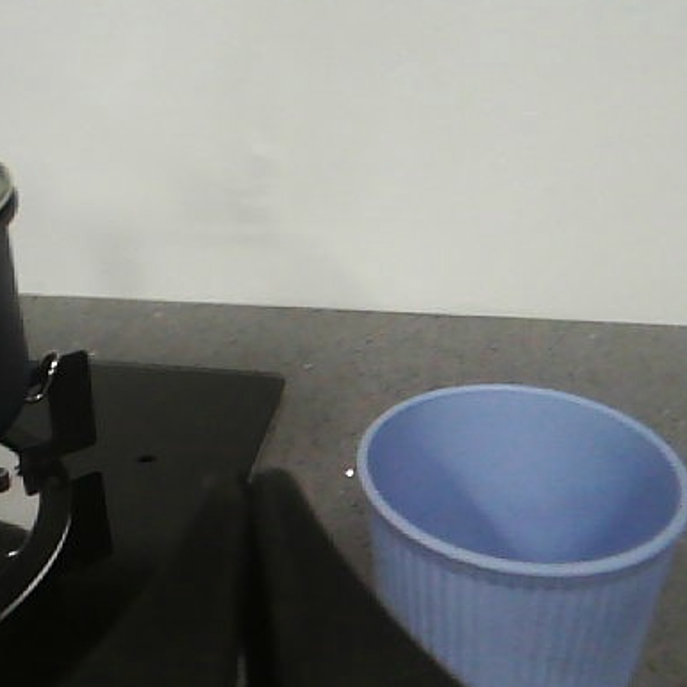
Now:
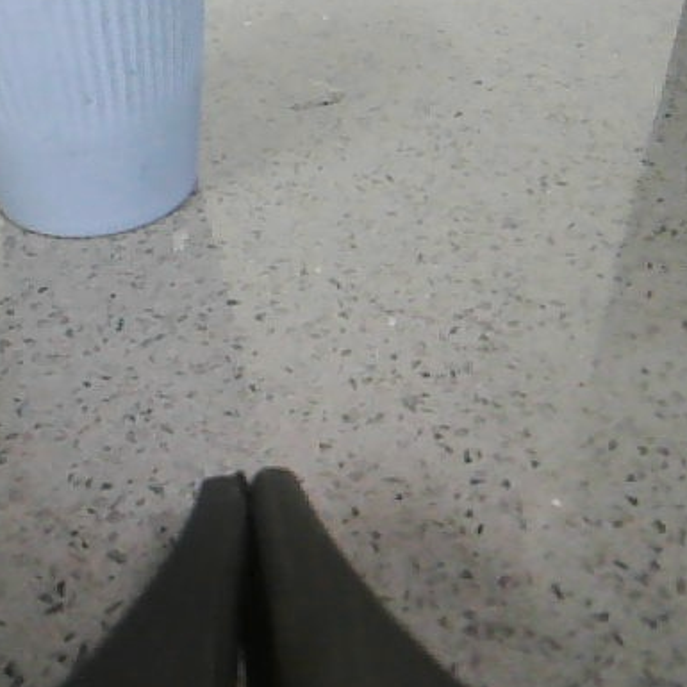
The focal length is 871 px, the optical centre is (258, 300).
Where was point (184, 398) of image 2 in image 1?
out of view
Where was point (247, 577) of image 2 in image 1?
on the gripper
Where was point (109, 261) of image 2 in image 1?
out of view
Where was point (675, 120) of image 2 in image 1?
out of view
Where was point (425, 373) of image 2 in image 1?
out of view
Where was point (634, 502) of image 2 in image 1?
out of view
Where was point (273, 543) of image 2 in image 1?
on the gripper
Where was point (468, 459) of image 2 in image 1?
out of view
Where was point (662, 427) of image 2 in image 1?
out of view
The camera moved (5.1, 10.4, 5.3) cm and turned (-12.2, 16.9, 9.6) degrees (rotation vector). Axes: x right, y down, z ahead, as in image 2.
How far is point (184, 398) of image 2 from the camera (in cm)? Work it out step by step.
Same point in image 1: out of view, so can't triangulate
Estimated depth ~ 17.9 cm
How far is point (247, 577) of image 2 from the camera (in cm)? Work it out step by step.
Same point in image 1: it moves with the camera, so can't triangulate
Estimated depth ~ 9.1 cm
